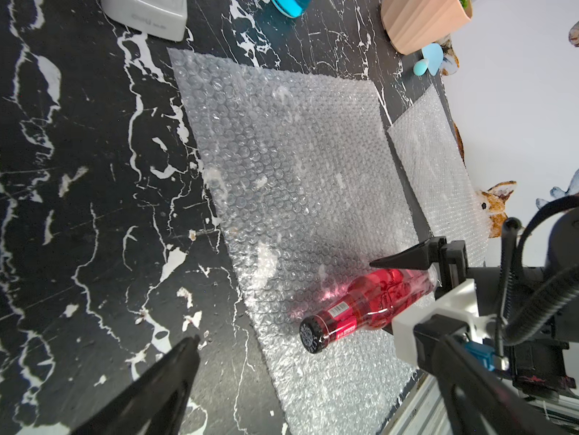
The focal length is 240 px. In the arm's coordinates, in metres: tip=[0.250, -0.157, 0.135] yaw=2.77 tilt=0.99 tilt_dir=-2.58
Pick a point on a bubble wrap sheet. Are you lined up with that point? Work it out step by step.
Bubble wrap sheet: at (291, 169)
Where the gripper would land if lowered straight down: (208, 318)
Error right in the picture ≈ 0.069 m
Error up in the picture ≈ 0.134 m
Picture right, in the arm's axes = (cos(yaw), sin(yaw)) = (cos(2.77), sin(2.77)) = (-0.932, 0.363)
Picture up, in the arm's axes = (-sin(yaw), cos(yaw)) = (-0.363, -0.932)
Move = error right × picture right + error up × picture up = 0.069 × (-0.932, 0.363) + 0.134 × (-0.363, -0.932) = (-0.113, -0.100) m
New position = tip + move = (0.250, -0.157) + (-0.113, -0.100) = (0.137, -0.257) m
Distance to move = √((-0.113)² + (-0.100)²) = 0.151 m
Lined up (within 0.02 m)? 0.151 ≥ 0.02, so no
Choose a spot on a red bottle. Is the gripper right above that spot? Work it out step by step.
Red bottle: at (358, 307)
Where the gripper would land if lowered straight down: (208, 318)
Error right in the picture ≈ 0.114 m
Error up in the picture ≈ 0.004 m
Picture right, in the arm's axes = (cos(yaw), sin(yaw)) = (cos(2.77), sin(2.77)) = (-0.932, 0.363)
Picture up, in the arm's axes = (-sin(yaw), cos(yaw)) = (-0.363, -0.932)
Move = error right × picture right + error up × picture up = 0.114 × (-0.932, 0.363) + 0.004 × (-0.363, -0.932) = (-0.108, 0.038) m
New position = tip + move = (0.250, -0.157) + (-0.108, 0.038) = (0.142, -0.119) m
Distance to move = √((-0.108)² + 0.038²) = 0.114 m
Lined up (within 0.02 m)? 0.114 ≥ 0.02, so no
